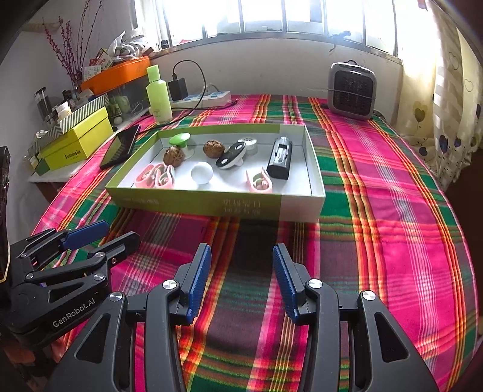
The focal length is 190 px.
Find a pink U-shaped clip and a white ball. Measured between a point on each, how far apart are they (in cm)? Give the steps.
Pink U-shaped clip: pixel (260, 183), depth ≈ 19.6 cm
White ball: pixel (202, 172), depth ≈ 20.5 cm
Difference in the image plane ≈ 6.6 cm
Depth difference = 20.5 - 19.6 = 0.9 cm
Total distance = sqrt(difference in the image plane^2 + depth difference^2) = sqrt(6.6^2 + 0.9^2) = 6.7 cm
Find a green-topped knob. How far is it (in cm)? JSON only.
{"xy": [180, 140], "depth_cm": 24.4}
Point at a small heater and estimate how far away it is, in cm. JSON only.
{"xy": [351, 98], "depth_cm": 31.3}
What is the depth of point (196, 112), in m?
0.419
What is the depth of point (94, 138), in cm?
37.1
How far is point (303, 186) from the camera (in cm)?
19.9
